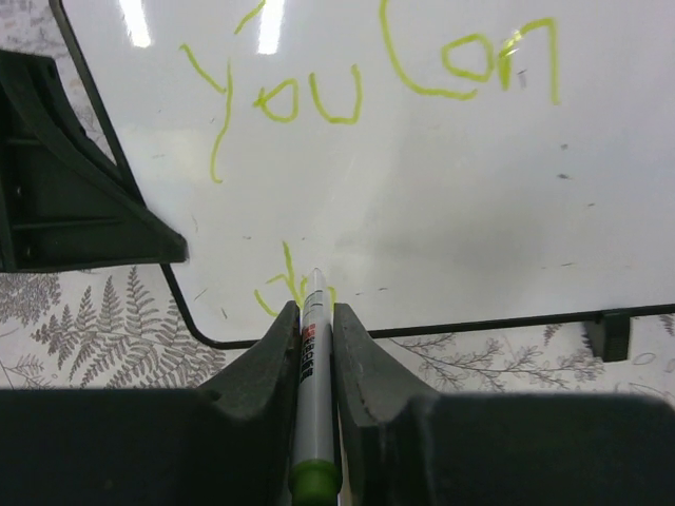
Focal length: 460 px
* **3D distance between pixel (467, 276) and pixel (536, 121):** 81 mm.
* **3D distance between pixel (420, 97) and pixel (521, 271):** 101 mm.
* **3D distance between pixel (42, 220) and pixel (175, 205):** 63 mm.
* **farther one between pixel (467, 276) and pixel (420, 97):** Pixel (467, 276).
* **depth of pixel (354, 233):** 232 mm.
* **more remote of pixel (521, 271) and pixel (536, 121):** Pixel (521, 271).
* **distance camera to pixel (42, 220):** 215 mm.
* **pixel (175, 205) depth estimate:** 235 mm.
